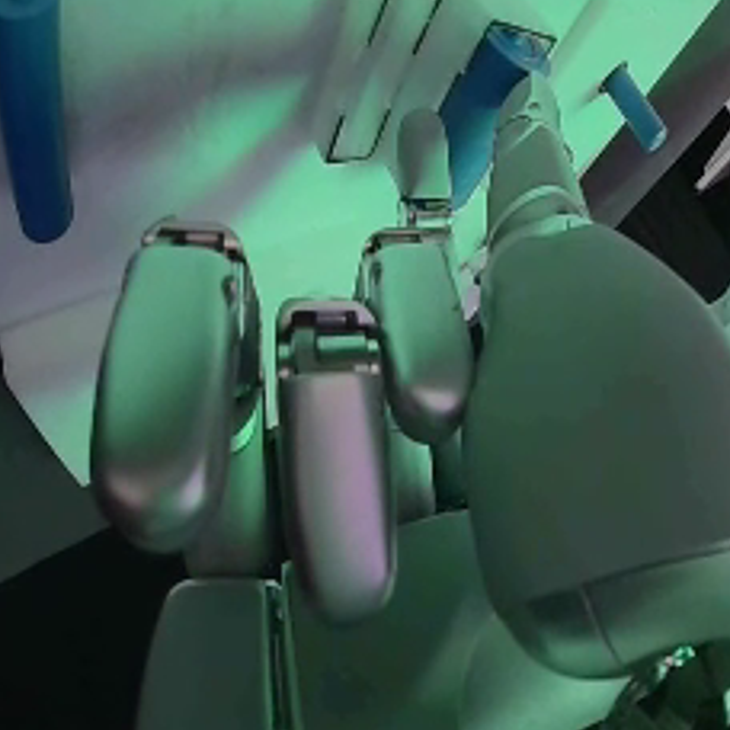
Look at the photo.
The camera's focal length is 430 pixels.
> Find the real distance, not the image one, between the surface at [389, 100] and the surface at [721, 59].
42.1cm
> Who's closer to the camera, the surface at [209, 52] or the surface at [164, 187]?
the surface at [209, 52]
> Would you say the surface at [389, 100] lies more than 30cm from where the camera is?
no
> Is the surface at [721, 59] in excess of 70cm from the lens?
no
